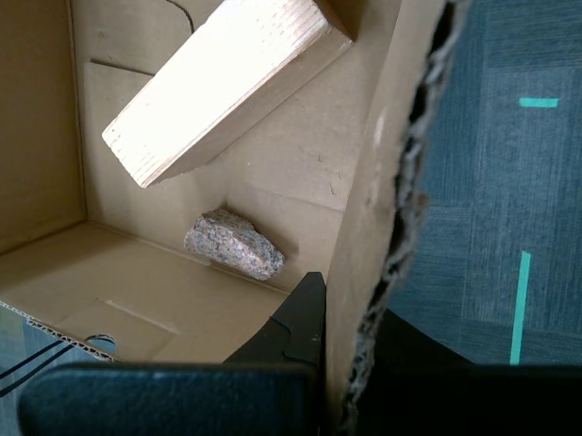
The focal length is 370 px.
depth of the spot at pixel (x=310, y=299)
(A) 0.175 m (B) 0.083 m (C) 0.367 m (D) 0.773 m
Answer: B
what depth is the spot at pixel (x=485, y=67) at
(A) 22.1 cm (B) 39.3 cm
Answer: A
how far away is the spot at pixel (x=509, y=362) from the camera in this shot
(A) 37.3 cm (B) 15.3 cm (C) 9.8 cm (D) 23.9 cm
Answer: D
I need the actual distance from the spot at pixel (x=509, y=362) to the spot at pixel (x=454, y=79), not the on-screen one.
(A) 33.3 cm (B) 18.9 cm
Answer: B
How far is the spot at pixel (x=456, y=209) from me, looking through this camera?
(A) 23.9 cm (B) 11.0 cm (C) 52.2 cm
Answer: A
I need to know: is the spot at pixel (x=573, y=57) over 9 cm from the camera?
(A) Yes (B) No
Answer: A
